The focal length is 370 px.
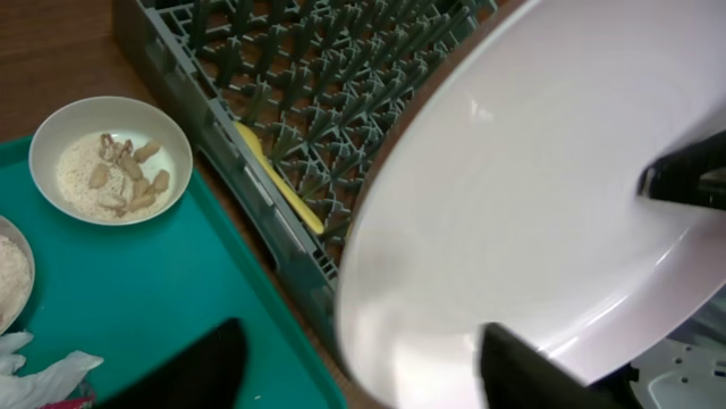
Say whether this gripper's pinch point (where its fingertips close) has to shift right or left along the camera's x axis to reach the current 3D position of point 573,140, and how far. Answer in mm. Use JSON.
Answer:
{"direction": "right", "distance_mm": 72}

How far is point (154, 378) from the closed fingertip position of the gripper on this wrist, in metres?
0.05

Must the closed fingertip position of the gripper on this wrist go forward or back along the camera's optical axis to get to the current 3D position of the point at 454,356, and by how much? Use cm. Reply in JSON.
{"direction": "forward", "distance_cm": 6.3}

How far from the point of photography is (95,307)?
1.052 ft

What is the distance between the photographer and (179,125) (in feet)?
1.25

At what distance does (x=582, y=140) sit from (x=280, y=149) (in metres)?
0.35

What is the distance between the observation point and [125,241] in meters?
0.34

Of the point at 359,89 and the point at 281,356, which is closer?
the point at 281,356

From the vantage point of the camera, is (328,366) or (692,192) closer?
(692,192)

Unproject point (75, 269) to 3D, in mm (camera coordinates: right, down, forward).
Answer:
(-255, 56, 322)

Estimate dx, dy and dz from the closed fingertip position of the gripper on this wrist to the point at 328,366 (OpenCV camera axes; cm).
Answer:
(-3.8, 14.1, 30.7)

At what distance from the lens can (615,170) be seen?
142 mm

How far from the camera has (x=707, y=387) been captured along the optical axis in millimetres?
316

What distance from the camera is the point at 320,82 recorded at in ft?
1.56

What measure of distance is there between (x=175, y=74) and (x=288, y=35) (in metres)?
0.19

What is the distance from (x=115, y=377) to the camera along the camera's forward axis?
31.4cm

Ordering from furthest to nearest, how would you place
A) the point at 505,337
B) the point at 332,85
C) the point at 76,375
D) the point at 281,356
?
1. the point at 332,85
2. the point at 281,356
3. the point at 76,375
4. the point at 505,337

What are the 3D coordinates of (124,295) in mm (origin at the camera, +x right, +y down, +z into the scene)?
(-219, 82, 333)

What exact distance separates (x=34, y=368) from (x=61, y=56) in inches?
11.51

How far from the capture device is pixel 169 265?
1.172 ft

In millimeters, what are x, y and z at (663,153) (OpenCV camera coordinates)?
(116, -20, 142)

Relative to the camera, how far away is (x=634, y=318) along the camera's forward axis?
19.2 cm

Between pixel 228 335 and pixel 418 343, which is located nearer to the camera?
pixel 228 335

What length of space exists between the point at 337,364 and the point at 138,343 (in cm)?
19.7

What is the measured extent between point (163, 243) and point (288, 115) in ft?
0.67

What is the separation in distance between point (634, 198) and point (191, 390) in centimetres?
17.6

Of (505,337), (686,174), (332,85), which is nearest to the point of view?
(505,337)
